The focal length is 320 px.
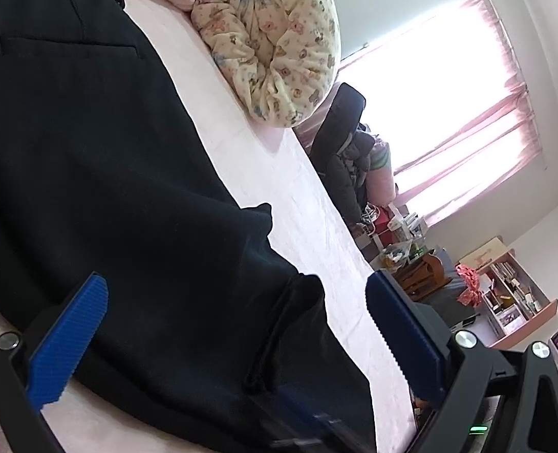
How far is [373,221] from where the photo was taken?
2.500 m

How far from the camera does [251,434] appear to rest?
155 millimetres

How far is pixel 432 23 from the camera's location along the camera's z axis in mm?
2036

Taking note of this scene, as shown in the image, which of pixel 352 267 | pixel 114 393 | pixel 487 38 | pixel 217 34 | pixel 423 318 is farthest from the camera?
pixel 487 38

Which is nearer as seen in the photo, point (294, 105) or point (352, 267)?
point (294, 105)

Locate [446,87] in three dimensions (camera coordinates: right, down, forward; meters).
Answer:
(1.492, -1.127, 2.250)

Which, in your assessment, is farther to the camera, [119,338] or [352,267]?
[352,267]

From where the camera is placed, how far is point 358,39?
2176 millimetres

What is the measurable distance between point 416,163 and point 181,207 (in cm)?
265.5

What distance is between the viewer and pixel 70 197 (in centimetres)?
11.8

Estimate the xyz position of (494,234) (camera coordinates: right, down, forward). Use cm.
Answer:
(243.0, 17.3, 294.5)

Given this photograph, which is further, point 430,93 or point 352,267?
point 430,93

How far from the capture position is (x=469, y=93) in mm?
2249

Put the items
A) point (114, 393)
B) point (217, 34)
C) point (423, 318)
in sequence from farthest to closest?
point (217, 34), point (114, 393), point (423, 318)

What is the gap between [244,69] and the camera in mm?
642

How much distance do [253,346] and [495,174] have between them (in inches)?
129.58

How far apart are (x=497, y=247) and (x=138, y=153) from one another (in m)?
3.706

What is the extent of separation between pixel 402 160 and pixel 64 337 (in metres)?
2.768

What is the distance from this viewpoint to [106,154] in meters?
0.150

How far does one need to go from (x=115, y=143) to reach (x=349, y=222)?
75.17 inches

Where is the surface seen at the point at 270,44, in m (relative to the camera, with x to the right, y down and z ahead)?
(-0.010, -0.441, 0.676)

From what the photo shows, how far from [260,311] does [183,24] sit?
0.599 metres

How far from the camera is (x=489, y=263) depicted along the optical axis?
2818 millimetres
